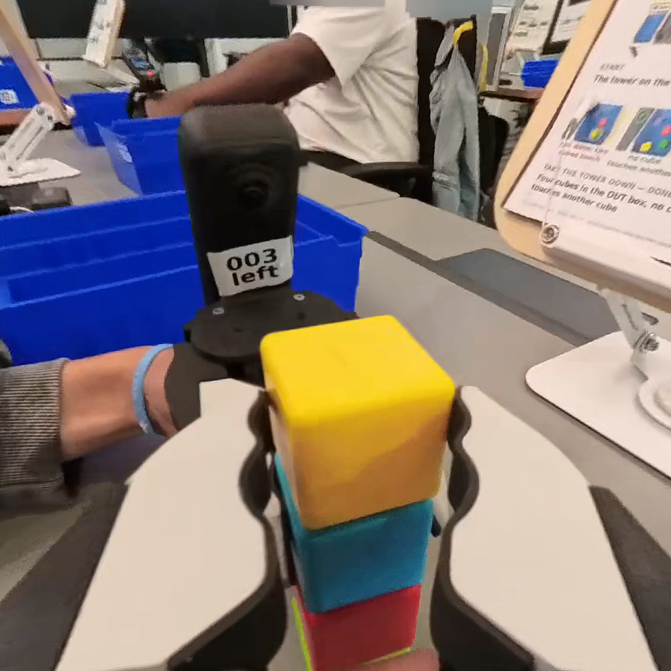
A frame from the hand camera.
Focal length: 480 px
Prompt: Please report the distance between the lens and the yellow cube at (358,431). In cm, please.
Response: Somewhere near 11.2 centimetres.

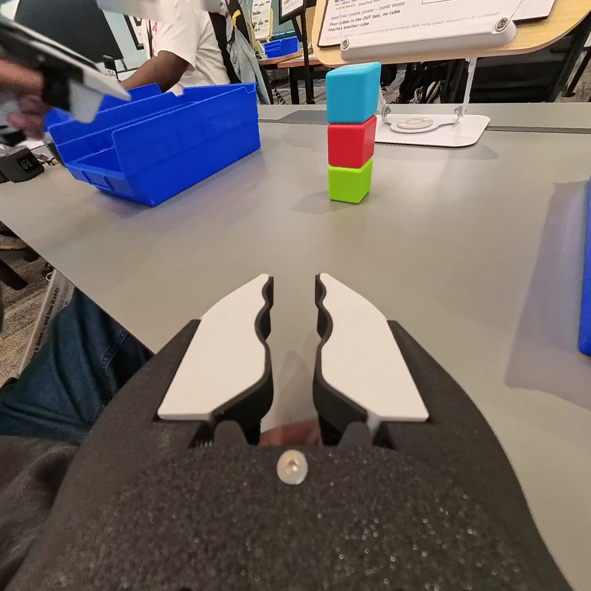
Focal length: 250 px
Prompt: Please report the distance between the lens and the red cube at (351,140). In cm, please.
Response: Somewhere near 26.3 centimetres.

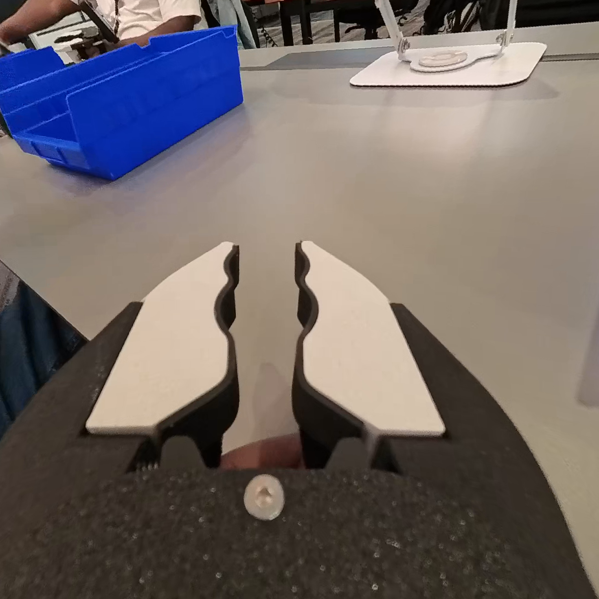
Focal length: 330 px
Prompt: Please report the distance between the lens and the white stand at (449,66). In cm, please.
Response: Somewhere near 43.9 centimetres.

